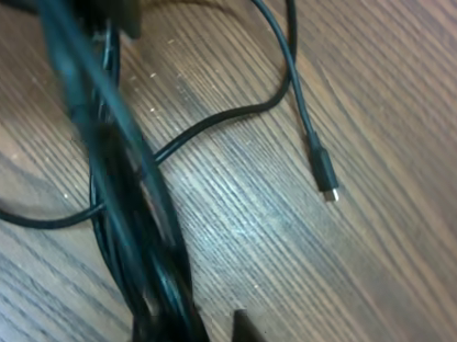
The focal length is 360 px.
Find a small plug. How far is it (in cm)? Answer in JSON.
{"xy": [320, 160], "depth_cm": 20.6}
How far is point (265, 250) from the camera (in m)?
0.198
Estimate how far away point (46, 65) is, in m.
0.189
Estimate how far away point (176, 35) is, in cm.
20.1
